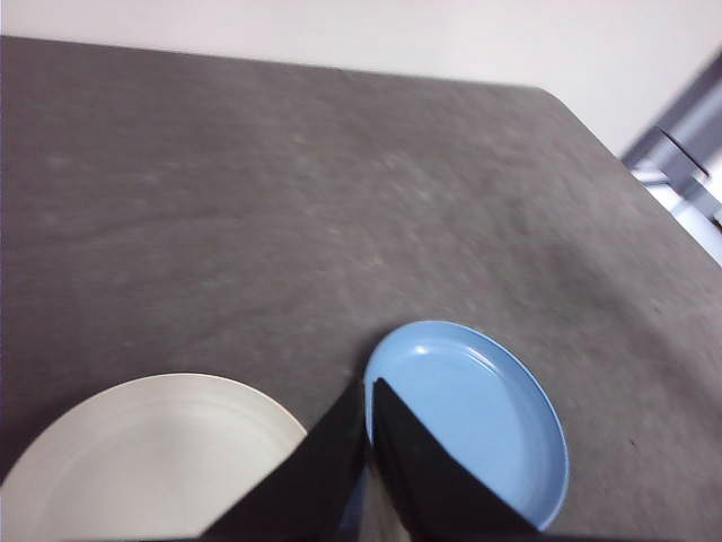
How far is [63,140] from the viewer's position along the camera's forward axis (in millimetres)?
496

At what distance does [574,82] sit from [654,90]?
1.102 feet

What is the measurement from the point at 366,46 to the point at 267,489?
2.688 ft

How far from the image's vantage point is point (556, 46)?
1020 mm

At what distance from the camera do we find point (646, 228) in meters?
0.893

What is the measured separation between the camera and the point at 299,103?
0.703 m

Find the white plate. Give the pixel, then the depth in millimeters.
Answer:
(147, 457), 351 millimeters

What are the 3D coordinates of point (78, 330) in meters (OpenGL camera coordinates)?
(-0.218, -0.044, -0.387)

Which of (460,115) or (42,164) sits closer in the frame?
(42,164)

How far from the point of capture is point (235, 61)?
705mm

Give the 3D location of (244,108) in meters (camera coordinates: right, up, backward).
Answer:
(-0.157, 0.204, -0.644)

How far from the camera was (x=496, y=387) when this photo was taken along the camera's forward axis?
0.506 meters

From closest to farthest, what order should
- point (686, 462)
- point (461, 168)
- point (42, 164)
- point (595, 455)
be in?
point (42, 164) < point (595, 455) < point (686, 462) < point (461, 168)

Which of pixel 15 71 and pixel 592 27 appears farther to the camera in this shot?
pixel 592 27

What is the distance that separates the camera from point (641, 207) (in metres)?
0.939

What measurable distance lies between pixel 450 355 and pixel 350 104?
42.9 centimetres

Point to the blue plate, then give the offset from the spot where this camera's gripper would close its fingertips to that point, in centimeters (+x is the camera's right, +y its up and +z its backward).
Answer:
[474,412], offset (9.6, -10.2, -35.3)

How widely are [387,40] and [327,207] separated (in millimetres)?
372

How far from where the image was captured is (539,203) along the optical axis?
0.797 metres
